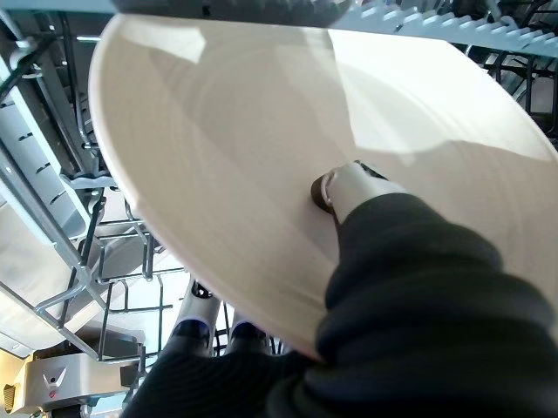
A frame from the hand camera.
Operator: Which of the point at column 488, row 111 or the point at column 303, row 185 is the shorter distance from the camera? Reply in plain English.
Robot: The point at column 303, row 185, I think.
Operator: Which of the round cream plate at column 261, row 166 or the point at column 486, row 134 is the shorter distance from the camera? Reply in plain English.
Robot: The round cream plate at column 261, row 166, I think.
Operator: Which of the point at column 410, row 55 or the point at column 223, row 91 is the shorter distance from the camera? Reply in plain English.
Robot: The point at column 223, row 91, I think.
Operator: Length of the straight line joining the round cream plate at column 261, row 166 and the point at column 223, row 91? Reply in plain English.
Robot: I get 4.1 cm.
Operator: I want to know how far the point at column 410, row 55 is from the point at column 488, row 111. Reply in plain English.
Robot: Straight line: 5.7 cm.
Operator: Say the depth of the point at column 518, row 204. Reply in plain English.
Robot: 14.6 cm, roughly.
